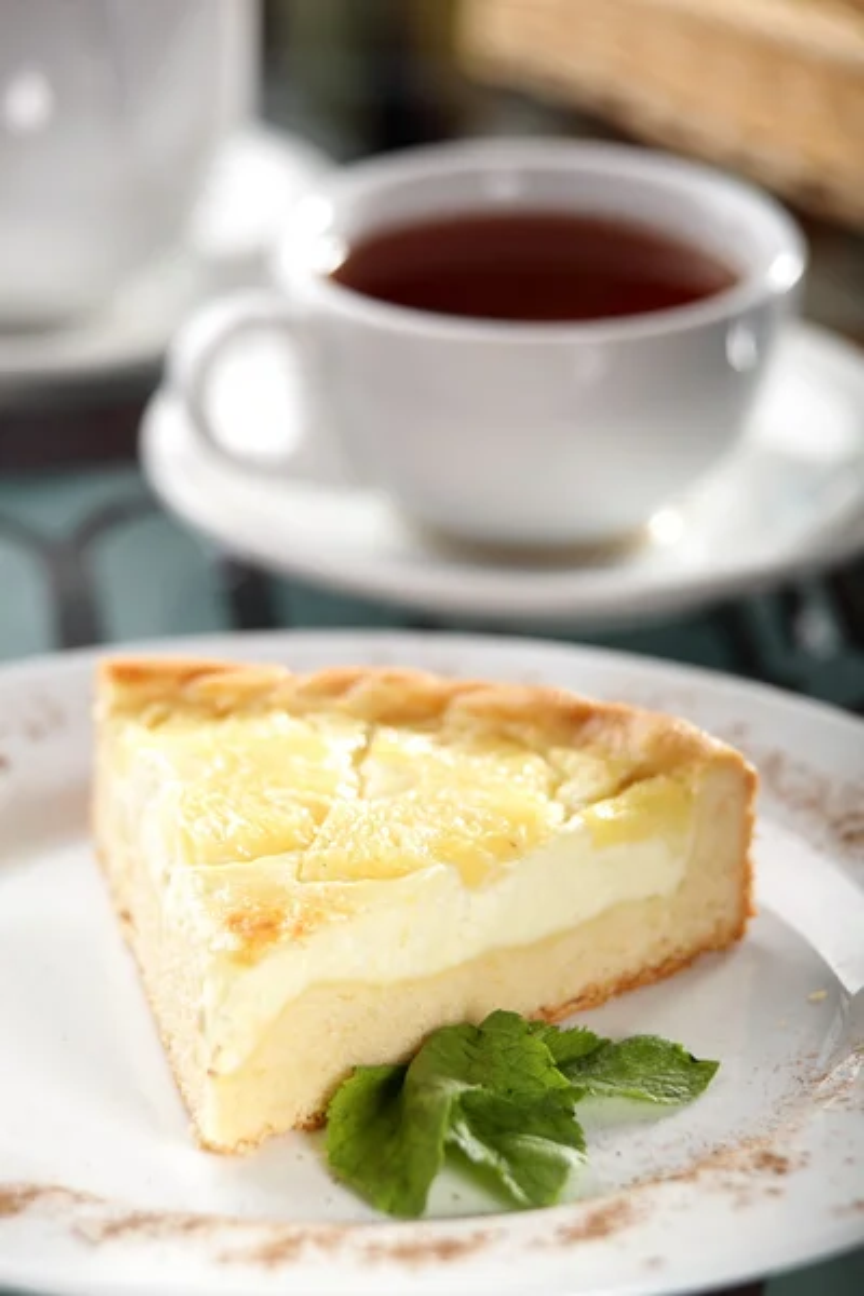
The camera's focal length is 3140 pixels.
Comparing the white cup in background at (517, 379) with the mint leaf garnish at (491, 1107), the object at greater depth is the white cup in background.
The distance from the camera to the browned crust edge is 0.51 m.
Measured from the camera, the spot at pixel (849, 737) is 0.52 m away.
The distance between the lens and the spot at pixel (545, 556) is 0.59 m.
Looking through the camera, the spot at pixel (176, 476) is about 0.61 m away.
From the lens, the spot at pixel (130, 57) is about 0.65 m away.
